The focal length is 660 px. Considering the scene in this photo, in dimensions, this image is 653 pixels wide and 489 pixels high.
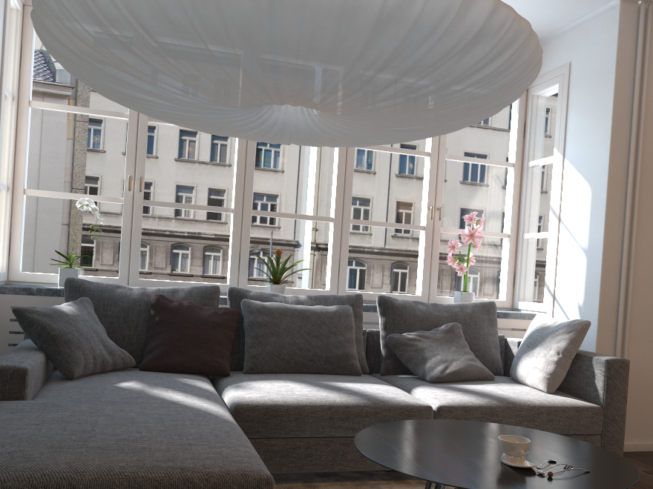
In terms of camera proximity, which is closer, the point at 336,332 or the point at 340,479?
the point at 340,479

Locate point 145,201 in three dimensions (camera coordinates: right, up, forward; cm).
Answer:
(-115, 27, 419)

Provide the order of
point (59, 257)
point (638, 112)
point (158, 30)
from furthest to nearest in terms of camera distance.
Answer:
1. point (59, 257)
2. point (638, 112)
3. point (158, 30)

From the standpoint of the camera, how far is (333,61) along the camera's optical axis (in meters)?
1.55

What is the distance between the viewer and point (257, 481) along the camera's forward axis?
1822 mm

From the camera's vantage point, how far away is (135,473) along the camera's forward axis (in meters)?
1.76

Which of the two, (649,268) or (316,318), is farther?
(649,268)

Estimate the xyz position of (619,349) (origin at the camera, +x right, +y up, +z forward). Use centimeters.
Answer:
(181, -65, 398)

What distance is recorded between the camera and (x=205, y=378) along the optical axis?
10.8 ft

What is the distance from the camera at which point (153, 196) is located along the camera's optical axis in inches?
2315

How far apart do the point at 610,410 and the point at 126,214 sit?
9.92 feet

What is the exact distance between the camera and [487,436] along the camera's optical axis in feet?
7.17

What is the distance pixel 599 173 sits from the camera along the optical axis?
4103 millimetres

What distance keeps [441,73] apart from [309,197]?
89.1ft

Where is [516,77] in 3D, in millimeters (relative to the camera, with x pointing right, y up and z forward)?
(512, 449, 1789)

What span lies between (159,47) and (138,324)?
2.16 metres

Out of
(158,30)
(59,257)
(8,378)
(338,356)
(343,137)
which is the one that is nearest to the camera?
(158,30)

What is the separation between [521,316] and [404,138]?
8.87 ft

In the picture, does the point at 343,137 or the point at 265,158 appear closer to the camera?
the point at 343,137

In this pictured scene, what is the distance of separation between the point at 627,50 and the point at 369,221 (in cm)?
193

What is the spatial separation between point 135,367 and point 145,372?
0.60ft

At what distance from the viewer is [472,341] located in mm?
3986

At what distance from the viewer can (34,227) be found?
57.2 meters
